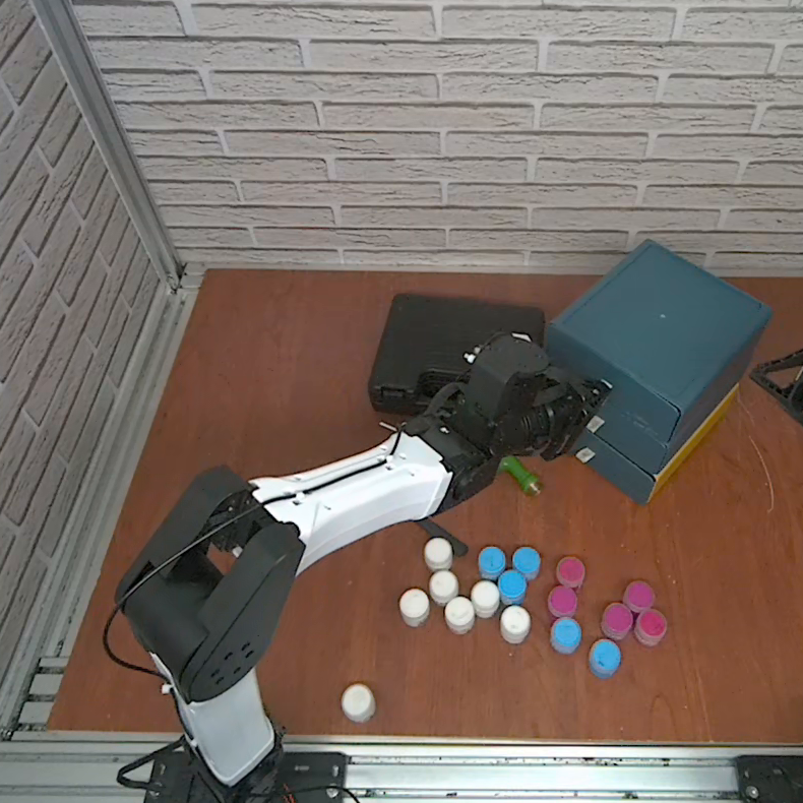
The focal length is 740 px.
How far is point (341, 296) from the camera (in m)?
1.206
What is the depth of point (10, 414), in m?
0.853
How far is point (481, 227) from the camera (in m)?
1.200
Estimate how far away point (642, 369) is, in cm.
83.2
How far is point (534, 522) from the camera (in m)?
0.956
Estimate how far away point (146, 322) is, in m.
1.209
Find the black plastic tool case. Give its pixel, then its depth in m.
(409, 332), 1.088 m
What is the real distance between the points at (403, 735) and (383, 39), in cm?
83.9
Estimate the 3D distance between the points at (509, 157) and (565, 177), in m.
0.094
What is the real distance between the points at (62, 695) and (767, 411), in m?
0.959
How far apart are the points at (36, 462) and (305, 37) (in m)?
0.632
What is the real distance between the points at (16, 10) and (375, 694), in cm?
88.8
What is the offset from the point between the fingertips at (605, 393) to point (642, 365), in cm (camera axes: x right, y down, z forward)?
4.2, -3.3, -0.8
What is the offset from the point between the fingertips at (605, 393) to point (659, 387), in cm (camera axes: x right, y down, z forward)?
5.2, -1.0, -4.2
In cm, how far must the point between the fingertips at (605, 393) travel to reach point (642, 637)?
28.3
